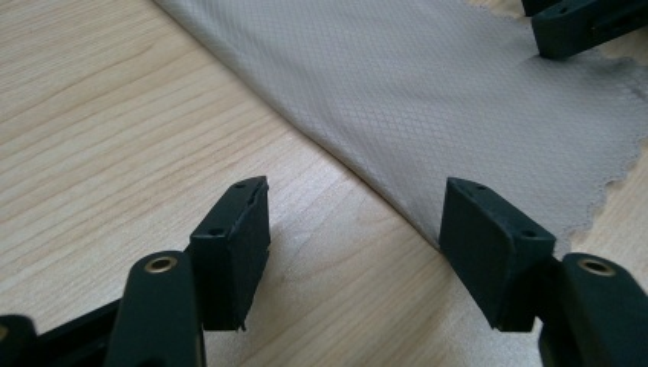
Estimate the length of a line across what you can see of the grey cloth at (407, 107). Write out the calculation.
Actual span: about 19.0 cm
Edges: (192, 33), (615, 180)
Span in pixels = sqrt((615 - 192)^2 + (180 - 33)^2) = 448 px
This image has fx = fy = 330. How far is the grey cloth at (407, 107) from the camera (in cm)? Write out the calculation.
Depth = focal length * actual span / span in pixels = 330 * 19.0 / 448 = 14.0 cm
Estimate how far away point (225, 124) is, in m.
0.132
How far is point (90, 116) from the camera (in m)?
0.134
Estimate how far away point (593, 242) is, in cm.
10.8
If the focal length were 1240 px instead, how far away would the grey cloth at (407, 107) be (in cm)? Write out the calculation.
Depth = focal length * actual span / span in pixels = 1240 * 19.0 / 448 = 52.6 cm
